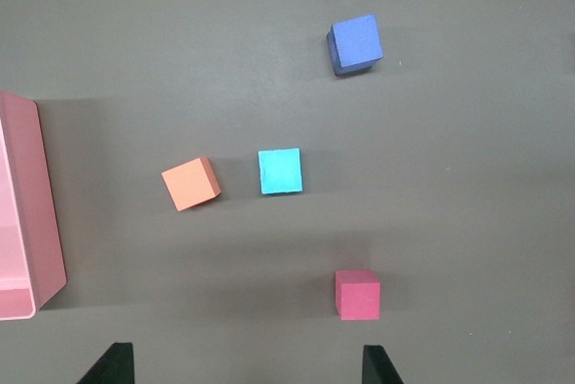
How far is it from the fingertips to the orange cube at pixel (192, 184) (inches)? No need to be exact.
16in
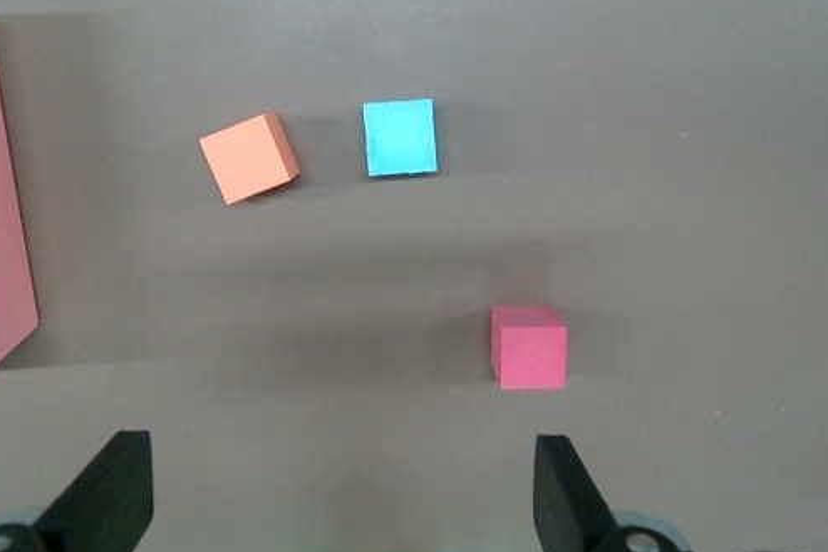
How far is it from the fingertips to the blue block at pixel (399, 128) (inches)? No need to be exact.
16in
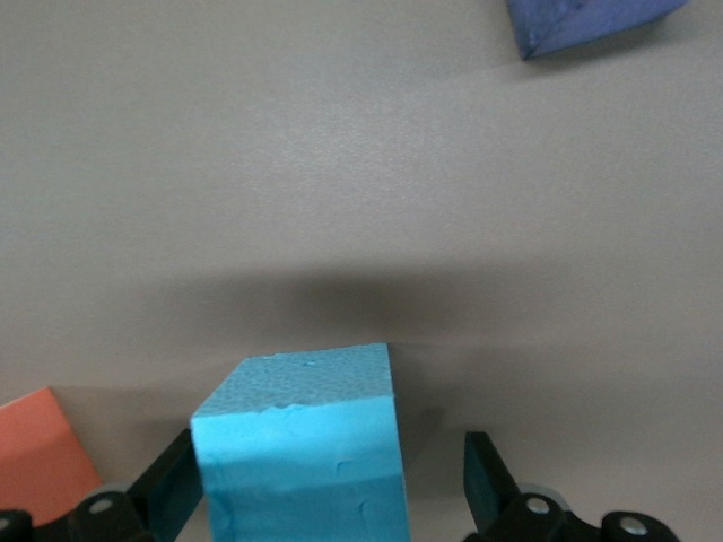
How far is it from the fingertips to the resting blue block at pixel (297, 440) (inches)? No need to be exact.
2in
